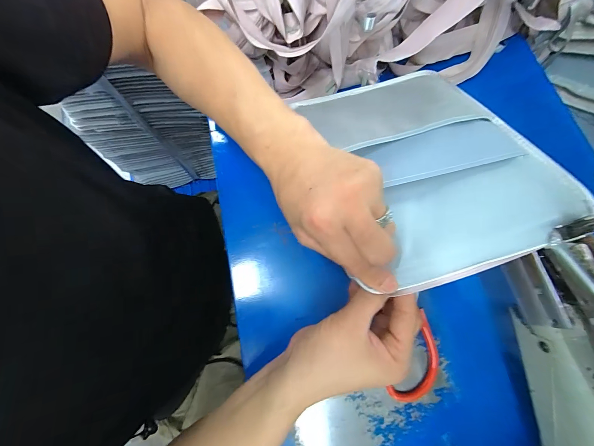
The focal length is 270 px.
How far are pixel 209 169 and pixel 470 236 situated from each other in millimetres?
780

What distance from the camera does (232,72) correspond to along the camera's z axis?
258 mm

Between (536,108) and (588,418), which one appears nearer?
(588,418)

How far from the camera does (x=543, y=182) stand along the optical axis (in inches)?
9.75

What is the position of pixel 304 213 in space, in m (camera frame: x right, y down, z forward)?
(0.006, -0.007, 0.195)

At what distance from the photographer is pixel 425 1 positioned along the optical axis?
387 mm

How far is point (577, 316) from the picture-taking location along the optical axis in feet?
0.705

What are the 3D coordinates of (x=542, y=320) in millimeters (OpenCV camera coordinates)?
(213, 85, 232)

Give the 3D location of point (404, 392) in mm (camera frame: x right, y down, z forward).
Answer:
(129, 202, 323)

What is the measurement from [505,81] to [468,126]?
312 mm

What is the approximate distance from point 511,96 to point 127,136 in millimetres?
791

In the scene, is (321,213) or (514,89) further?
(514,89)

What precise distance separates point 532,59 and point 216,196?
629mm

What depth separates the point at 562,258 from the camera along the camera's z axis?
0.686ft

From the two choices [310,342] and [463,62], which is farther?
[463,62]

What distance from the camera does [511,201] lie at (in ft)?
0.799

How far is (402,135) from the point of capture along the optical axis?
29.3 centimetres

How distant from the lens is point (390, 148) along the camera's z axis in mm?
283

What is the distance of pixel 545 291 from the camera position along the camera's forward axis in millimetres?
224

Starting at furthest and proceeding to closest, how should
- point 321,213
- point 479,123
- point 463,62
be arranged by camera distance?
point 463,62, point 479,123, point 321,213

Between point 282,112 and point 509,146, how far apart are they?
0.230 meters

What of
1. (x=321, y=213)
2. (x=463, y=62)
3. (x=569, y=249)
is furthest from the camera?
(x=463, y=62)

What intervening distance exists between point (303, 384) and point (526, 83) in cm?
61.3
